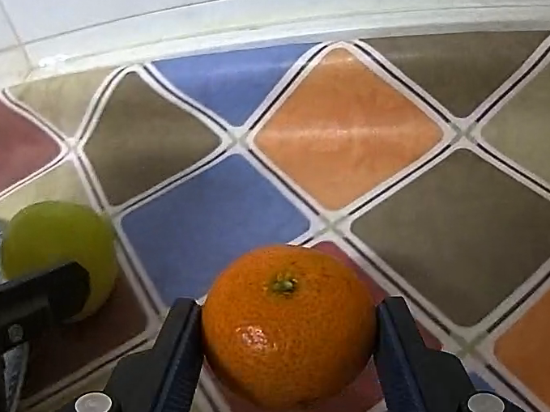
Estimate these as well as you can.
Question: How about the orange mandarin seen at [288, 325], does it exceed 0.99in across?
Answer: yes

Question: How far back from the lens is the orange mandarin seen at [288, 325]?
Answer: 4.0in

